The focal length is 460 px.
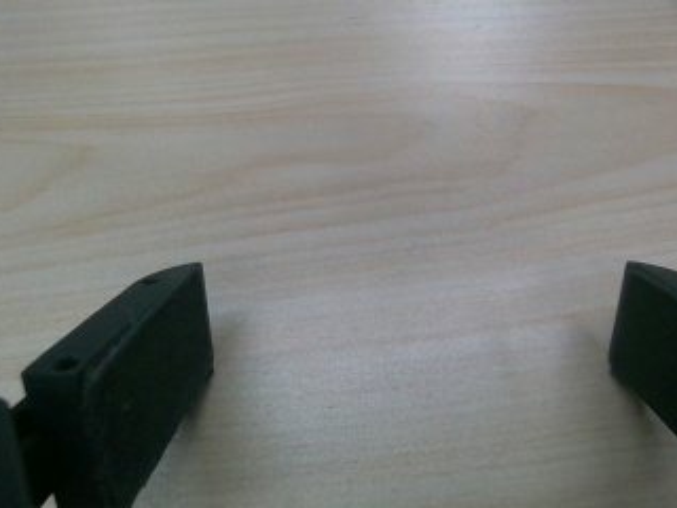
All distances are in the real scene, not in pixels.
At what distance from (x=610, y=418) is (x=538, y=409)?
0.01 meters

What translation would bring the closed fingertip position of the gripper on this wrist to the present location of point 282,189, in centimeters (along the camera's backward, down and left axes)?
(-0.9, -2.5, 3.1)

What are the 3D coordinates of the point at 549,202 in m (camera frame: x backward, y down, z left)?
(-0.116, -0.013, -0.055)

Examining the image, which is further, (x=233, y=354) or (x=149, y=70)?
(x=149, y=70)

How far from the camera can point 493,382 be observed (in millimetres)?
95

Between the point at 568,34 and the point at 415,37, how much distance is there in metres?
0.05

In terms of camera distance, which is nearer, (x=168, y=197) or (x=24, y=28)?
(x=168, y=197)

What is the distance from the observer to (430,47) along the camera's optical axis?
0.479 ft

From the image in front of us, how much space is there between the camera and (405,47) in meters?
0.15

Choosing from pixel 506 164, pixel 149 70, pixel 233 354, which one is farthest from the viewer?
pixel 149 70

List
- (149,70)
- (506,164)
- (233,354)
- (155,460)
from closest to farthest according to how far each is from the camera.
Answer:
(155,460)
(233,354)
(506,164)
(149,70)

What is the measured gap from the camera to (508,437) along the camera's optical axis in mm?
90

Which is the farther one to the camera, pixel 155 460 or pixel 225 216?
pixel 225 216

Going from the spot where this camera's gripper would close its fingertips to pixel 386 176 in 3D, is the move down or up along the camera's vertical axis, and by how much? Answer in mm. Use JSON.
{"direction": "up", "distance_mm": 28}

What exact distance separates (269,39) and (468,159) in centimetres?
7.8

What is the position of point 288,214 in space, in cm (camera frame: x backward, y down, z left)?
(-11.8, -1.0, 1.2)

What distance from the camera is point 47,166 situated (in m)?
0.13

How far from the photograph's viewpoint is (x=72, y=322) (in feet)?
0.35

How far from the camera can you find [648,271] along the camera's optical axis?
77 millimetres

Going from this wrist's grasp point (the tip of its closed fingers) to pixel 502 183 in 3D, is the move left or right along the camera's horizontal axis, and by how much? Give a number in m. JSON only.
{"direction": "right", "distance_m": 0.027}

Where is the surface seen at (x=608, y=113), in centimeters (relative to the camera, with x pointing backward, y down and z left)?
(-13.0, -4.1, -7.9)

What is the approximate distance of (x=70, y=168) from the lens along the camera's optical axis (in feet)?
0.42

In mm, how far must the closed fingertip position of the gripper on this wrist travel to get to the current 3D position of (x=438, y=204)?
23

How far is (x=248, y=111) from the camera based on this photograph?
5.36 inches

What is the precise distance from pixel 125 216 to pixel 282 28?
0.267 feet

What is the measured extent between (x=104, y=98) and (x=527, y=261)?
130 mm

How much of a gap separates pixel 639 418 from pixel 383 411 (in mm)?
53
